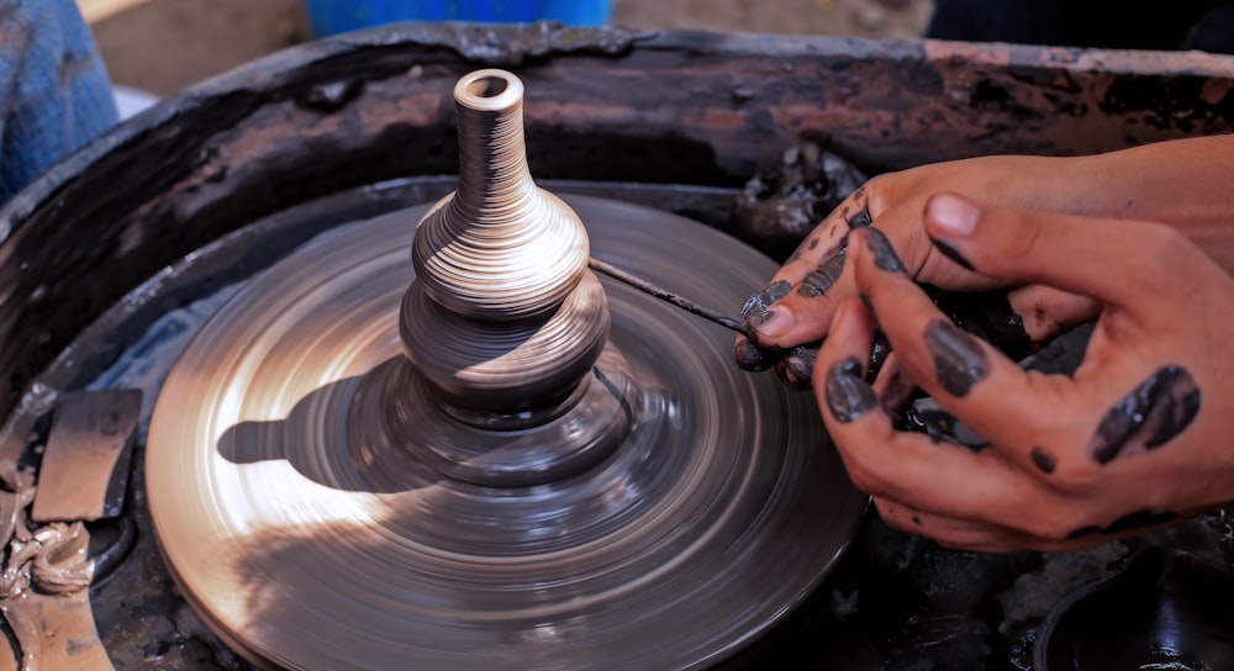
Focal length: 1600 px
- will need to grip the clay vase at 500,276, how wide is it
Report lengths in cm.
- roughly 6.5 cm
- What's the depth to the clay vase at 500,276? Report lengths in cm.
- roughly 57.7 cm
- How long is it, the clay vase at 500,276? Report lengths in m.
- roughly 0.130 m
